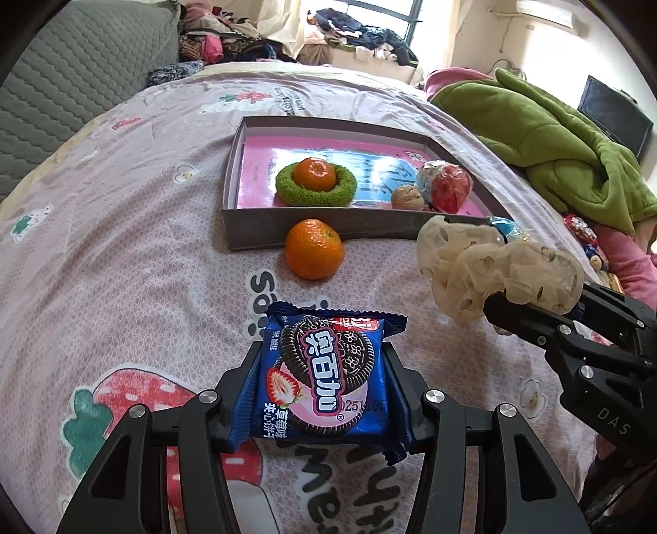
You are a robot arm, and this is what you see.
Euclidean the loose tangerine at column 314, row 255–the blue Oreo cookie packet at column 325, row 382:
9 cm
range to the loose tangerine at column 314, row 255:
16 cm
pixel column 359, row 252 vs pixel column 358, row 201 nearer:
Pixel column 359, row 252
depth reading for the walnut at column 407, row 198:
21 cm
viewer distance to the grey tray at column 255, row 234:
17 cm
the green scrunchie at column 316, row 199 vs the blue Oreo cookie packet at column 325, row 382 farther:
The green scrunchie
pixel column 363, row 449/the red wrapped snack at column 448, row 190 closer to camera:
Pixel column 363, row 449
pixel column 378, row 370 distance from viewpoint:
9 cm
